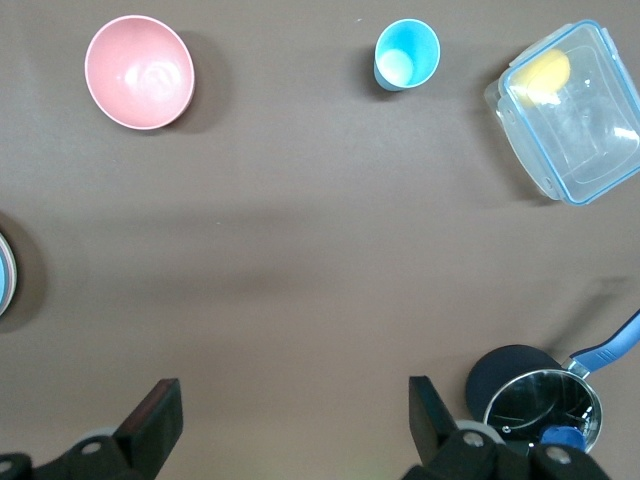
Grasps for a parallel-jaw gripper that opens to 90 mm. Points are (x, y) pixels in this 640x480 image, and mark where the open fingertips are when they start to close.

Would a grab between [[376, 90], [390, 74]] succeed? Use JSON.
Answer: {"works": true}

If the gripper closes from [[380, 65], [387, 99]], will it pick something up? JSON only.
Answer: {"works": false, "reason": "finger_hits_object"}

